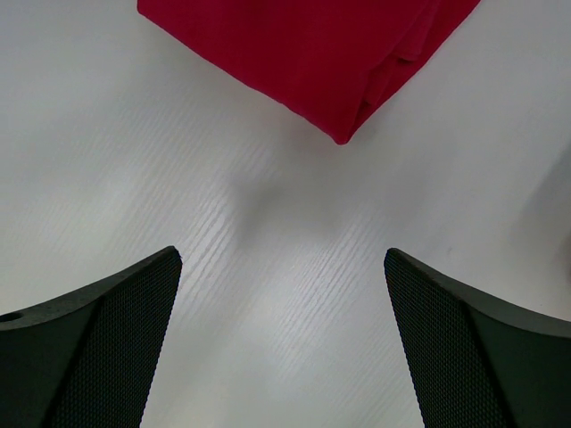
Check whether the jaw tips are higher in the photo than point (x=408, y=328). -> yes
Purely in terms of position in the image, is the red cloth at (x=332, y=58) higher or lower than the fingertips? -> higher
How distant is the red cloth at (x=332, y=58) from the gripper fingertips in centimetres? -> 12.2
